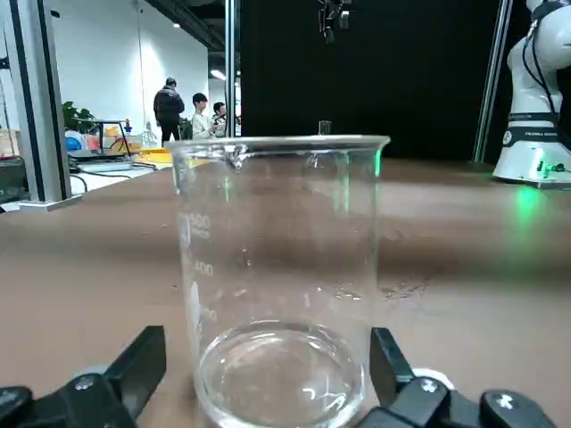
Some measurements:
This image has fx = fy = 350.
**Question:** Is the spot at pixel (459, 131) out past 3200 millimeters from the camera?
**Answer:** no

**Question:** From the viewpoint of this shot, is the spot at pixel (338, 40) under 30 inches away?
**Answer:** no

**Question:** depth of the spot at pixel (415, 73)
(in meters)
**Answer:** 1.523 meters

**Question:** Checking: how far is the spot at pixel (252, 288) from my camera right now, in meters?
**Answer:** 0.144 meters

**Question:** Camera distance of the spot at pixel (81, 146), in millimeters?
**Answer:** 1112 millimeters

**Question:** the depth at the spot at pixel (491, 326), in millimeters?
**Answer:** 236 millimeters

